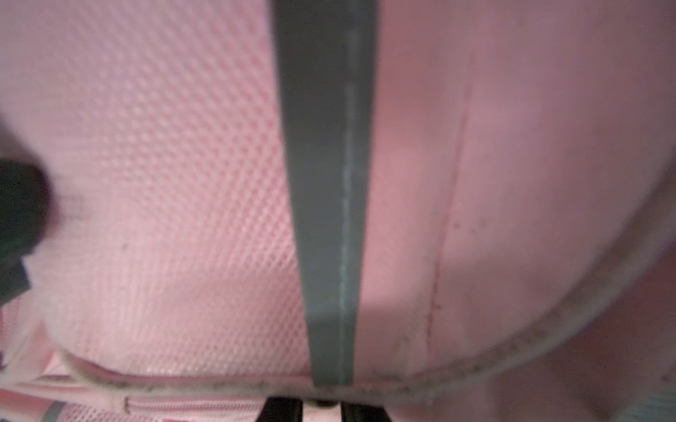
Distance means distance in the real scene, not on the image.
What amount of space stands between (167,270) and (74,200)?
0.072 feet

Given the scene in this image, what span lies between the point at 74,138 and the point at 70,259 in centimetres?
2.6

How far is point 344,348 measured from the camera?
0.07 meters

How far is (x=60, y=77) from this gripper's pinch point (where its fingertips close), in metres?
0.10

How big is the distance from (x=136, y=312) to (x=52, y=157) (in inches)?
1.45

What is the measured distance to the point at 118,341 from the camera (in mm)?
65

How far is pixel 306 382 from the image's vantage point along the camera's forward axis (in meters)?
0.07

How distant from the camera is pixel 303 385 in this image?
0.07m

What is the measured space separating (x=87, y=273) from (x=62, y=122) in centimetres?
3.0

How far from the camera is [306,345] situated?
69mm

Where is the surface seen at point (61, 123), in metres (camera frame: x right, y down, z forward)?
(-0.050, -0.016, 0.045)

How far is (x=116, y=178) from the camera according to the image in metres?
0.05

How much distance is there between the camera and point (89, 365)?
6.9 centimetres

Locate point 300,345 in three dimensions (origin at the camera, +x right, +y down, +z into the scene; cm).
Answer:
(-0.8, 3.7, 6.9)

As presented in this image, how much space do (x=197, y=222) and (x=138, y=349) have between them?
4.6 centimetres

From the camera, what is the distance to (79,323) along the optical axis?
6.2 centimetres

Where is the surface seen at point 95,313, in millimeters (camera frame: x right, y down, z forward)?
(-58, 24, 59)

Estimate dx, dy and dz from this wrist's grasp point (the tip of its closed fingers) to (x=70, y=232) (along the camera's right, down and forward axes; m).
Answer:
(-0.053, -0.046, -0.044)

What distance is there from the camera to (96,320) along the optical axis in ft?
0.20
